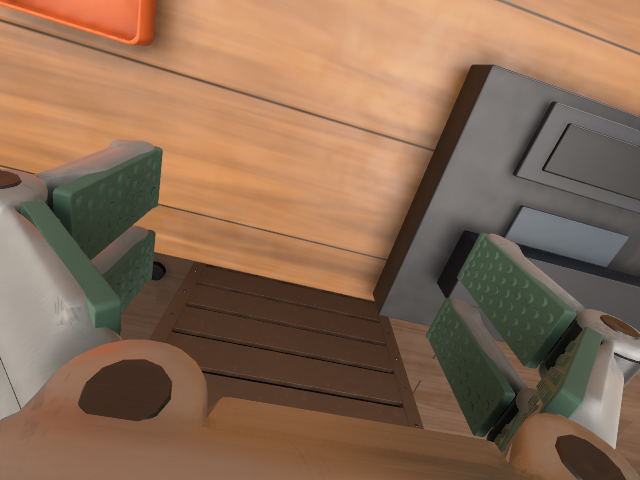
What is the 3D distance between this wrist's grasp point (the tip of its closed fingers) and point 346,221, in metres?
0.284

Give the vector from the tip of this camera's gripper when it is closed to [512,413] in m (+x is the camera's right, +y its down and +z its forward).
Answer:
(0.058, 0.044, -0.029)

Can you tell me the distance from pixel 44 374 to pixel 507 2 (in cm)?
41.2

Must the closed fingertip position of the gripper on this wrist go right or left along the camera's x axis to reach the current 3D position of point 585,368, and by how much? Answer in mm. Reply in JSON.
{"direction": "right", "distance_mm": 53}

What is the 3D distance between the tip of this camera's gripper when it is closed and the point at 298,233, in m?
0.287

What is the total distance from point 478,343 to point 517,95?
11.04 inches

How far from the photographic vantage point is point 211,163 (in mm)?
374

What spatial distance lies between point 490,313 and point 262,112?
1.005 ft

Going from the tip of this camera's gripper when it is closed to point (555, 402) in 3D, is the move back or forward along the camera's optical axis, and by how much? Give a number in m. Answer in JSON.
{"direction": "back", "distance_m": 0.070}

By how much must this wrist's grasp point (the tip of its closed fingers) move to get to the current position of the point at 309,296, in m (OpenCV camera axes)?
(-0.023, 0.134, 0.732)

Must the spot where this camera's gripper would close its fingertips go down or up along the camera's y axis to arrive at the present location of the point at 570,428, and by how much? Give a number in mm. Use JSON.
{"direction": "down", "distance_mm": 21}

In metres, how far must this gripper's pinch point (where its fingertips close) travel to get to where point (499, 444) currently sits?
0.078

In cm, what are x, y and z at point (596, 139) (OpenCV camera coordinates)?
(24.9, -9.1, 31.4)

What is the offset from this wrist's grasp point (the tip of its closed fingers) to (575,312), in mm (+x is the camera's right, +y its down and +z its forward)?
(67, 13, -42)

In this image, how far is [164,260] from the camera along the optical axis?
4.235 feet

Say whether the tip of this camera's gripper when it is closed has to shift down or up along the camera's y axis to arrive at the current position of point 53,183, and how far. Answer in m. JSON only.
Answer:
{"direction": "up", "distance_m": 0.018}

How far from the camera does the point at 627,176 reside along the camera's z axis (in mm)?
331

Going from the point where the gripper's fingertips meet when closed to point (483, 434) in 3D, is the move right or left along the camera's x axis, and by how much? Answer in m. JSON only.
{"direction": "right", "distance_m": 0.053}

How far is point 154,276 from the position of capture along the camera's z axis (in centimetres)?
128.6

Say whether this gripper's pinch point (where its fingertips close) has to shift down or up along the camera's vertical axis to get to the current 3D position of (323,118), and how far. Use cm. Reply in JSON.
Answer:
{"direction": "up", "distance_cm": 13.0}
